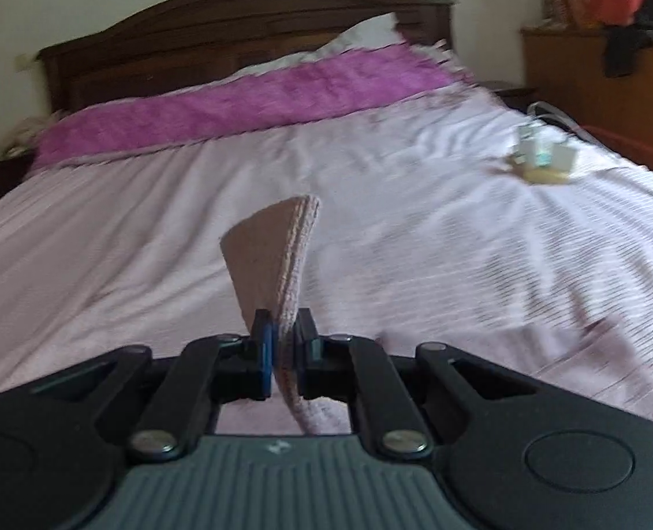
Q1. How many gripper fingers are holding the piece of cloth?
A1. Two gripper fingers are holding the cloth.

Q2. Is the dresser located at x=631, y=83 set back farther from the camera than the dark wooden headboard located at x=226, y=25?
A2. No

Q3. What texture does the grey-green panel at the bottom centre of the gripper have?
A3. It has a ridged texture with parallel grooves.

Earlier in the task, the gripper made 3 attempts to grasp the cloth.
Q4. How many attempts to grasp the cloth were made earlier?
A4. The gripper made 3 attempts to grasp the cloth.

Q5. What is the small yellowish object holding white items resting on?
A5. It is resting on the bed.

